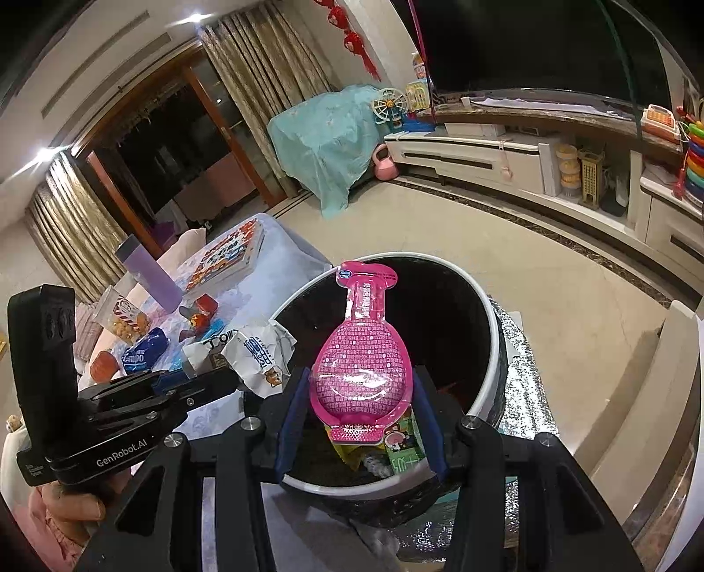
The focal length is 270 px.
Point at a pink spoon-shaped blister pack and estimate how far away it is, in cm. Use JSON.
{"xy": [363, 376], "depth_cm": 11.2}
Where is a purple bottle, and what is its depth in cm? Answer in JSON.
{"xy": [133, 255], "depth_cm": 41.0}
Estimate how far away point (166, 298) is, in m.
0.485
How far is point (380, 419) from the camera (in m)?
0.105
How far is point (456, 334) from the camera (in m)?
0.213
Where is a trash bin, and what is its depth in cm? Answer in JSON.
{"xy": [443, 316], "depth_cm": 22.1}
